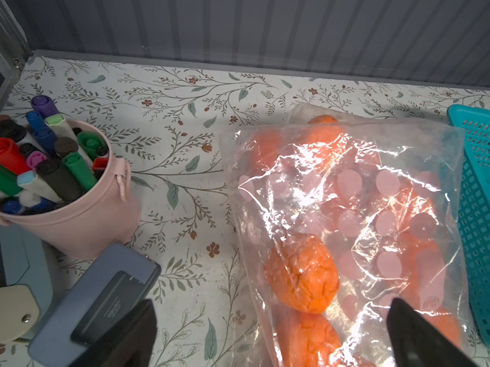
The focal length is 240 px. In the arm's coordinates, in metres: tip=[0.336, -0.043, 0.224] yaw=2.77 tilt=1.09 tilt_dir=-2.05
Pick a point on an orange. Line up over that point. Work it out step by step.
Orange: at (300, 269)
Spot straight below the gripper: (233, 337)
Gap right in the image ≈ 0.041 m
Gap up in the image ≈ 0.036 m
Image right, in the arm's axes = (cos(yaw), sin(yaw)) = (cos(2.77), sin(2.77)) = (-0.932, 0.363)
Image up, in the arm's axes = (-sin(yaw), cos(yaw)) = (-0.363, -0.932)
Move = gap right × image right + gap up × image up = 0.041 × (-0.932, 0.363) + 0.036 × (-0.363, -0.932) = (-0.051, -0.019) m
New position = tip + move = (0.336, -0.043) + (-0.051, -0.019) = (0.285, -0.062) m
Length of the move = √((-0.051)² + (-0.019)²) = 0.054 m
Lined up already (within 0.02 m)? 0.054 ≥ 0.02, so no
